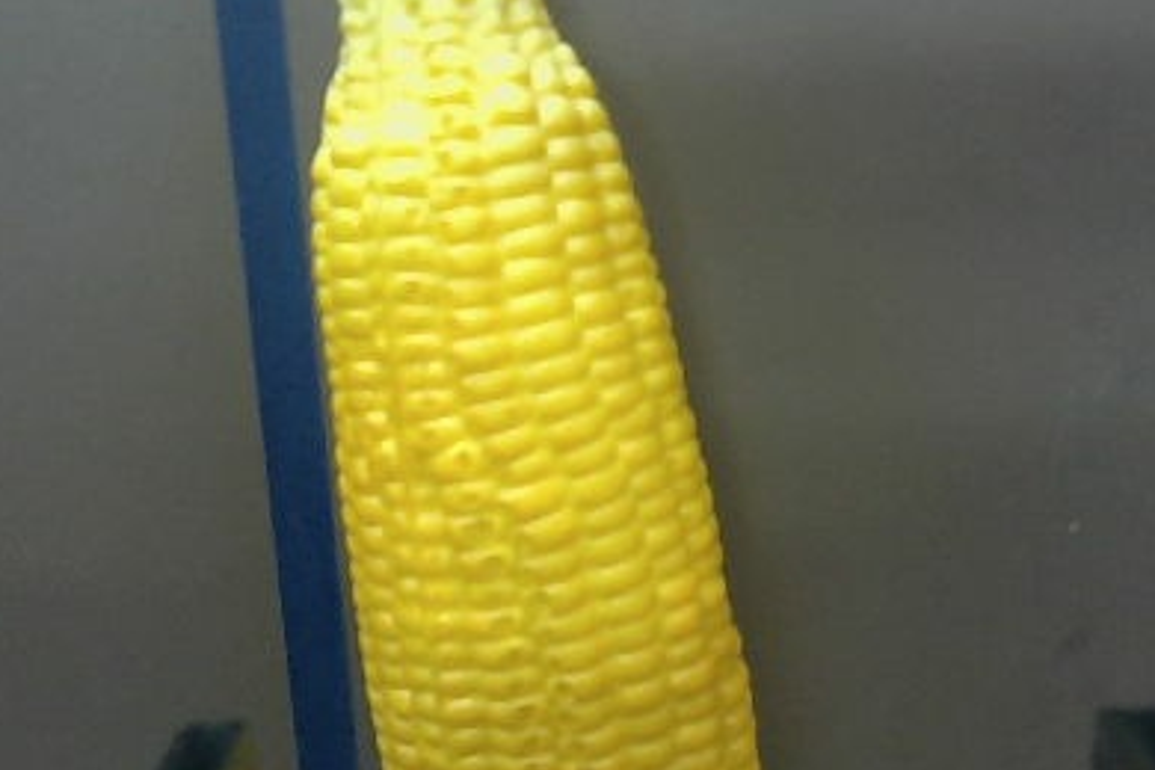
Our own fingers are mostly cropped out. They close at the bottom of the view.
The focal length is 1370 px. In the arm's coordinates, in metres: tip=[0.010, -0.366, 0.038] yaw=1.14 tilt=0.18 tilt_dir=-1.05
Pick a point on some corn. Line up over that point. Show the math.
Corn: at (558, 688)
Spot straight below the gripper: (663, 718)
Gap right in the picture ≈ -0.012 m
Gap up in the picture ≈ 0.005 m
Picture right, in the arm's axes = (cos(yaw), sin(yaw)) = (cos(1.14), sin(1.14)) = (0.418, 0.909)
Picture up, in the arm's axes = (-sin(yaw), cos(yaw)) = (-0.909, 0.418)
Move = gap right · picture right + gap up · picture up = -0.012 · (0.418, 0.909) + 0.005 · (-0.909, 0.418) = (-0.010, -0.009) m
Target = tip + move = (0.010, -0.366) + (-0.010, -0.009) = (0.000, -0.375) m
Length of the move = √((-0.010)² + (-0.009)²) = 0.013 m
Lined up to begin with (within 0.02 m)? 0.013 < 0.02, so yes
